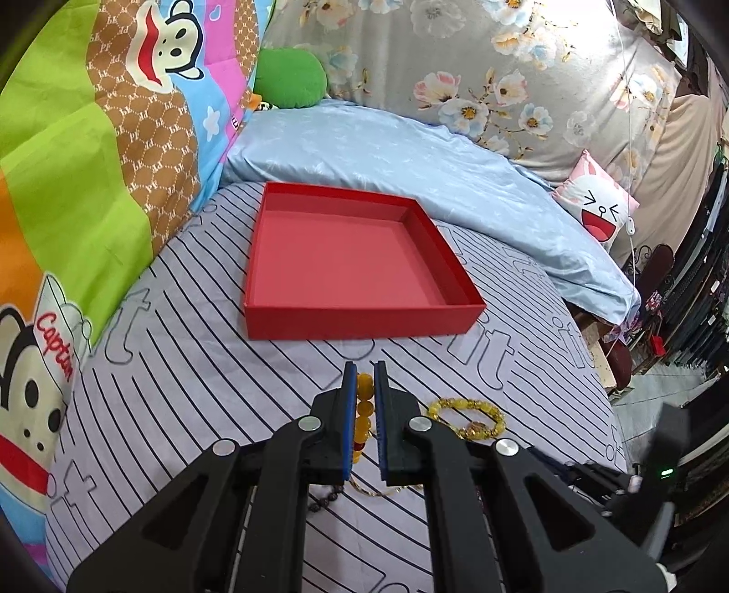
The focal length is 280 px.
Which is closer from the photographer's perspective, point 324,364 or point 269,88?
point 324,364

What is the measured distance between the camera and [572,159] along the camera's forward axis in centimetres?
96.5

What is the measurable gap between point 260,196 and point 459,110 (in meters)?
1.037

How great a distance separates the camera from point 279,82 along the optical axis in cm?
73.3

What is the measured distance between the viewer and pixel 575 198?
3.024ft

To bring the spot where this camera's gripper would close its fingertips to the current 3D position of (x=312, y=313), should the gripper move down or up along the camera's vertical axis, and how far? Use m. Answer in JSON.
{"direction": "up", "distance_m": 0.021}

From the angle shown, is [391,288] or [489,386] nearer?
[489,386]

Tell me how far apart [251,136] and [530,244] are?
2.188ft

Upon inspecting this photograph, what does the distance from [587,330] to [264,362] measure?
2.914 feet

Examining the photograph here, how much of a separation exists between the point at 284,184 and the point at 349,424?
374 millimetres

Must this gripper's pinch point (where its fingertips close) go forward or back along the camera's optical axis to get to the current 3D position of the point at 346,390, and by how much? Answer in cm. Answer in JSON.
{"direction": "back", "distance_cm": 3.2}

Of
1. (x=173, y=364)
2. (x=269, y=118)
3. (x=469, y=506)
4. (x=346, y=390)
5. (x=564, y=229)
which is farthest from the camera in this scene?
(x=564, y=229)

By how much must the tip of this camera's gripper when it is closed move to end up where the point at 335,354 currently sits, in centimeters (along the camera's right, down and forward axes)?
(-2.7, 1.9, 12.8)

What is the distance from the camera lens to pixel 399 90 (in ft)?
3.098

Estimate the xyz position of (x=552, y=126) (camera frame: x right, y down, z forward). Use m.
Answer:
(0.869, -0.784, 0.893)

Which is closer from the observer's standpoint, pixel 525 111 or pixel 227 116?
pixel 227 116

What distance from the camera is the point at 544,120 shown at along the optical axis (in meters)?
0.890

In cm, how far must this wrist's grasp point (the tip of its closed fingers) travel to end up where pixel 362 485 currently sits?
12.2

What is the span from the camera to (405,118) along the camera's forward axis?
1.014m

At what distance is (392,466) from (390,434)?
1.2 centimetres

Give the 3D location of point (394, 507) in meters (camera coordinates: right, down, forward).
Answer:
(0.024, 0.163, 0.172)

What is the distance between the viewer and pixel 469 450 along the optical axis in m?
0.070

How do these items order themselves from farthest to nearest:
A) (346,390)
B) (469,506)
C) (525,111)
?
(525,111)
(346,390)
(469,506)

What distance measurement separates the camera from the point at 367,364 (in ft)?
0.854

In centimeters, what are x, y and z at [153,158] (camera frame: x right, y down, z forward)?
(-27.1, -17.8, 25.1)

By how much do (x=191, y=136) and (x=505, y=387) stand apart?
529 millimetres

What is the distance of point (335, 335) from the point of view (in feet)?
0.860
